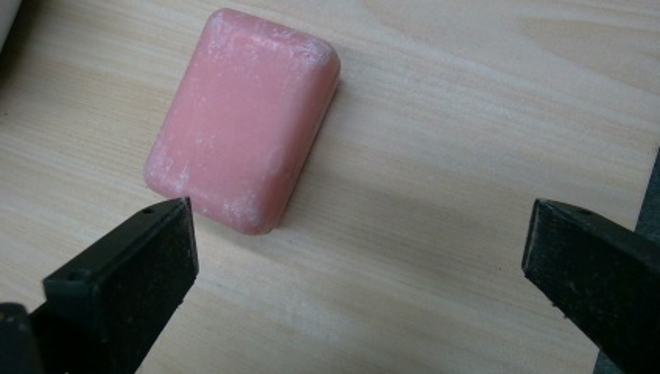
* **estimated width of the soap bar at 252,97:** 5.3 cm
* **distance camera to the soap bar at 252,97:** 12.0 cm
